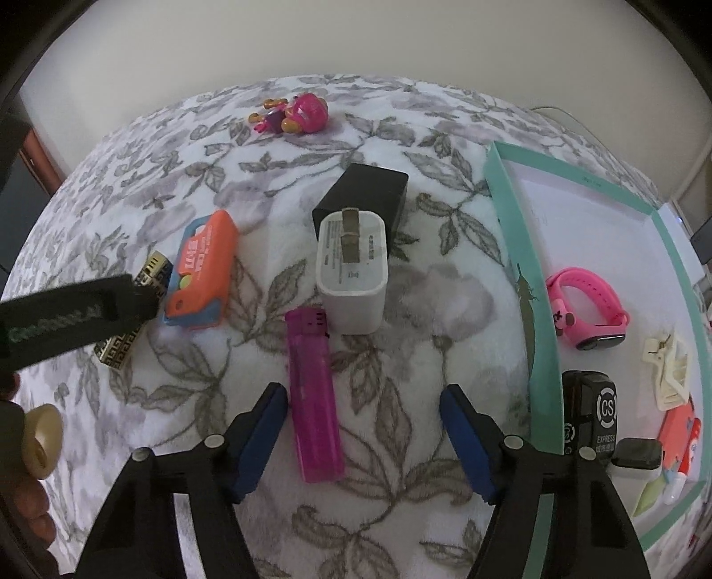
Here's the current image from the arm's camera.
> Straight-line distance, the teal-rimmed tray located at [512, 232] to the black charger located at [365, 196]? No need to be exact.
9 centimetres
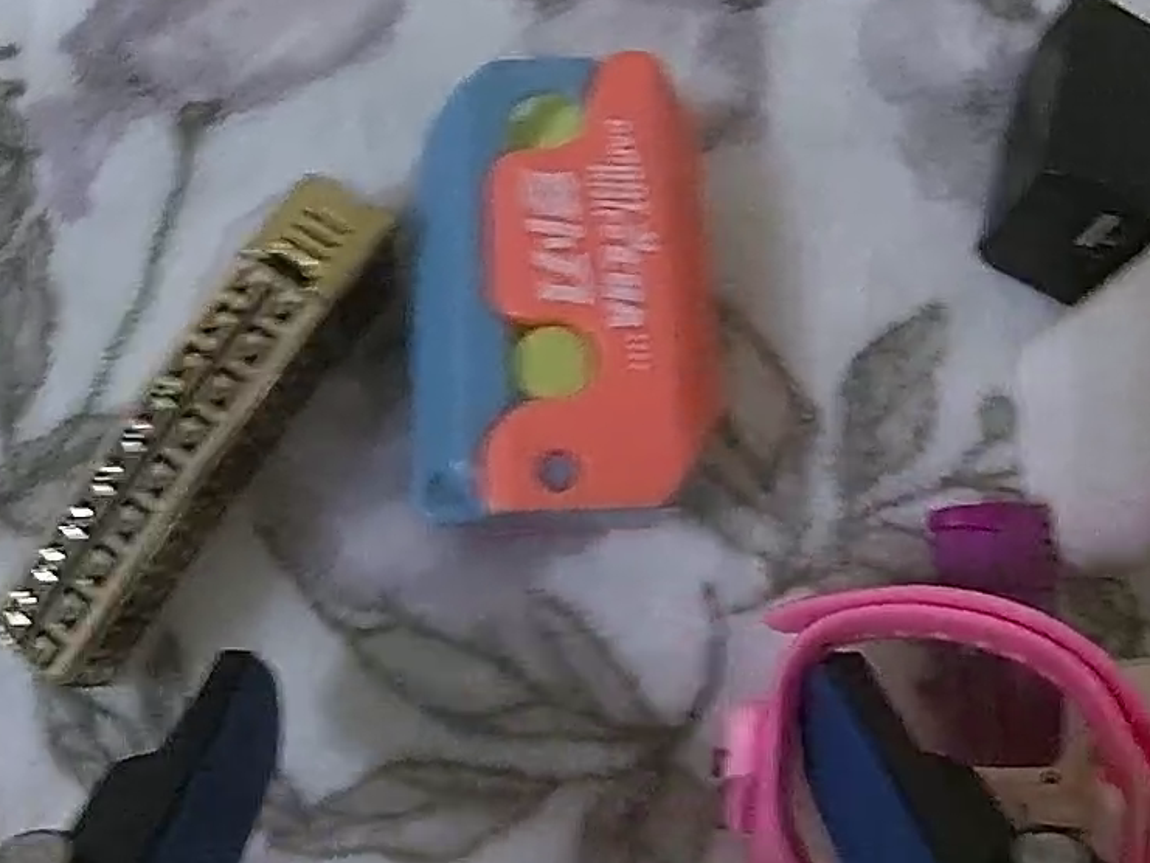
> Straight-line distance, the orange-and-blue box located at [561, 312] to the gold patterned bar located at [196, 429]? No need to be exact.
5 centimetres
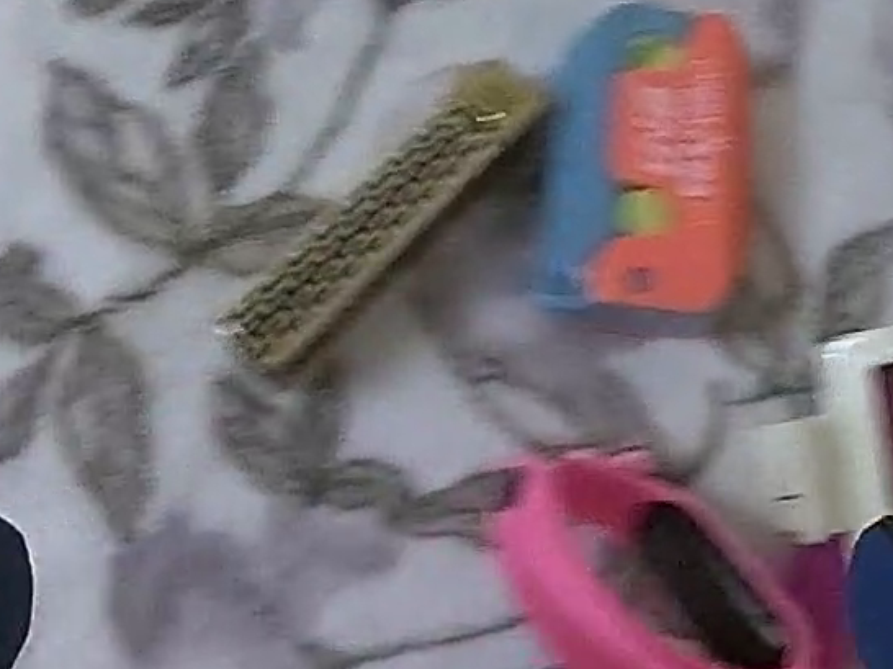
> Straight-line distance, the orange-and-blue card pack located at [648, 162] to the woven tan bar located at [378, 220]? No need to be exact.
6 centimetres
